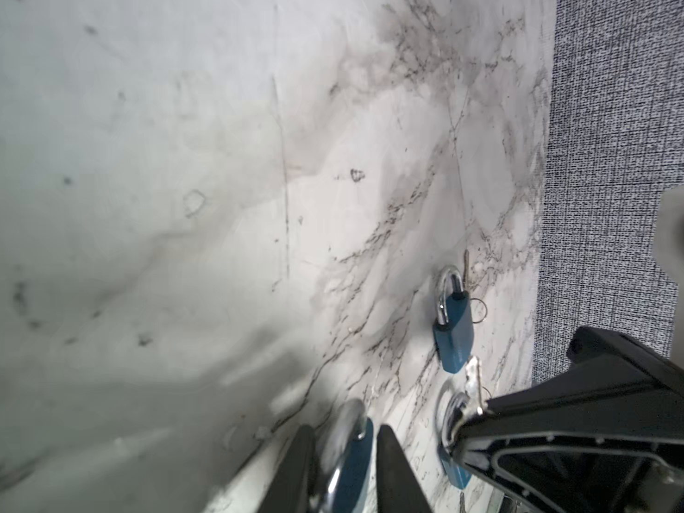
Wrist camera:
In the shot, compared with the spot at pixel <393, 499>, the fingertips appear higher.
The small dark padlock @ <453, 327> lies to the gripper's right.
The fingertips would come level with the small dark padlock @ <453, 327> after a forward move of 9 centimetres.
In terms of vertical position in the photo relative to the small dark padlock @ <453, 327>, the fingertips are further down.
